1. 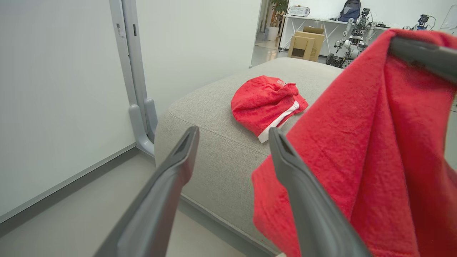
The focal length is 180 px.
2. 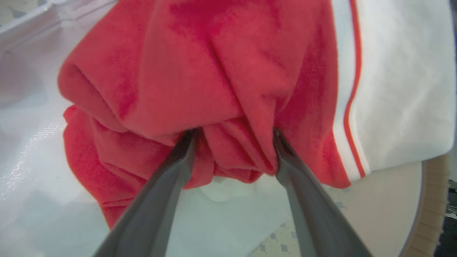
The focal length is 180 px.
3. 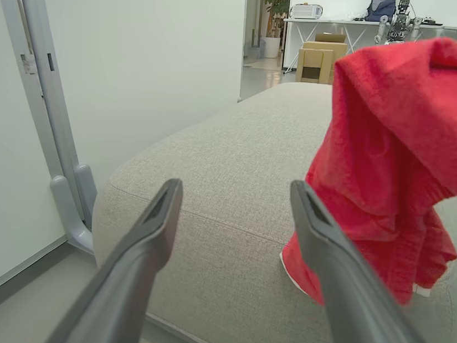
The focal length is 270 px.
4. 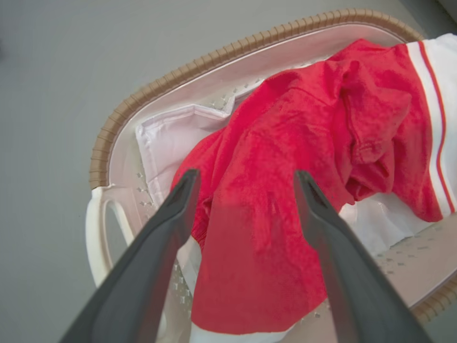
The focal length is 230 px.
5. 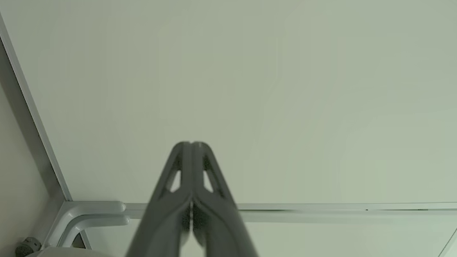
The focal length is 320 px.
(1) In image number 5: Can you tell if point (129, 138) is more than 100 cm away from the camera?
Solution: No
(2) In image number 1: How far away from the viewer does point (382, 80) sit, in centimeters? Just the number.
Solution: 11.6
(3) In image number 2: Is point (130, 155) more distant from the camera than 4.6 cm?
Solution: Yes
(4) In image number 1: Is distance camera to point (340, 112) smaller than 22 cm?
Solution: Yes
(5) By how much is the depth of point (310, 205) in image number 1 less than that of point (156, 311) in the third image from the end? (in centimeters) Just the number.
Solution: 37.9
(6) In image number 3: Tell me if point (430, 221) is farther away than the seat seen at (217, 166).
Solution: No
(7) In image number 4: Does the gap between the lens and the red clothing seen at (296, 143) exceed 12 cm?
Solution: Yes
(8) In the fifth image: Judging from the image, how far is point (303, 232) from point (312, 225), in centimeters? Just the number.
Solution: 3.8
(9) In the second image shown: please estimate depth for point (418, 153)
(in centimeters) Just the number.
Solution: 9.8
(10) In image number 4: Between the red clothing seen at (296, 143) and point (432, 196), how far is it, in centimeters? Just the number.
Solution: 13.4
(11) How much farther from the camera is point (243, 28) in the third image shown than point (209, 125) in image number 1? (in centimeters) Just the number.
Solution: 88.6
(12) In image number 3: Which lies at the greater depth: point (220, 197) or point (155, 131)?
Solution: point (155, 131)
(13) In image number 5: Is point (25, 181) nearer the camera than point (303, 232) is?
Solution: Yes
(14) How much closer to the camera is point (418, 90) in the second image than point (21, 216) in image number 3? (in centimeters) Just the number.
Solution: 48.2
